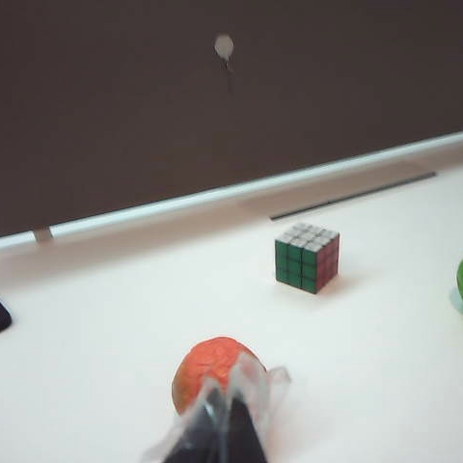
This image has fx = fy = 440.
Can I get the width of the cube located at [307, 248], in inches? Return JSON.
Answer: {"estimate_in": 3.0}
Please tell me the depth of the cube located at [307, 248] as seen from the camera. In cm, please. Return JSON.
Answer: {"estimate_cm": 49.0}
